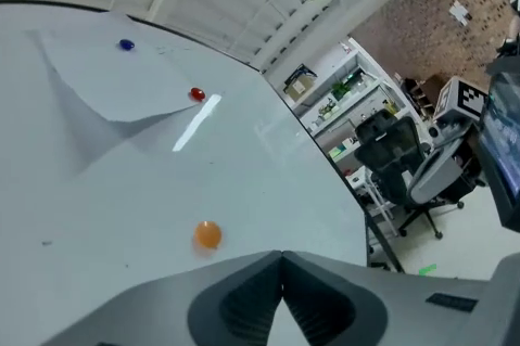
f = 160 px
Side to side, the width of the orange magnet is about 1.2 inches.
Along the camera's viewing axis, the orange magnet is 6.3 inches out.
